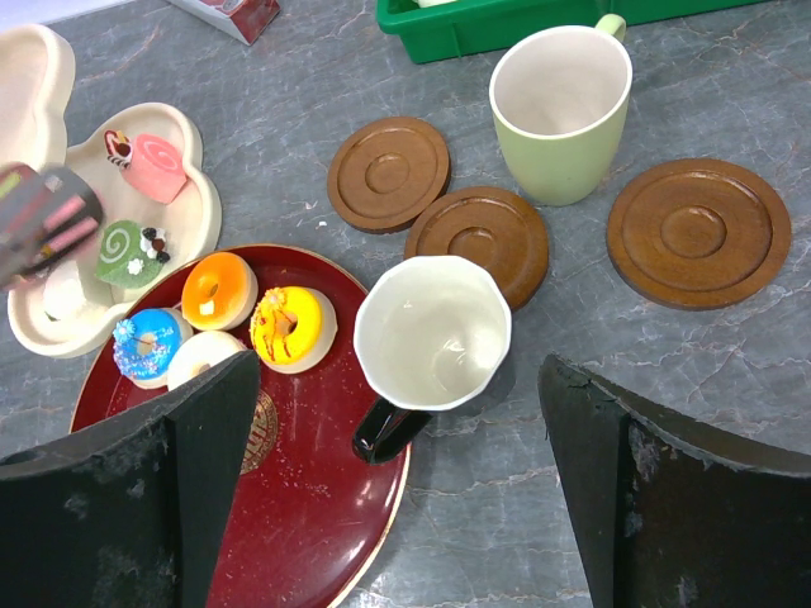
**Question:** Which would a vertical shutter slit moving right-to-left across the frame expose first, the pink sweet at (156, 174) or the smooth pale green mug at (561, 82)?
**Answer:** the smooth pale green mug

**Question:** If the pink sweet at (156, 174) stays put and the smooth pale green mug at (561, 82) is nudged so they touch, which way is the smooth pale green mug at (561, 82) nudged, right or left, as the camera sees it?
**Answer:** left

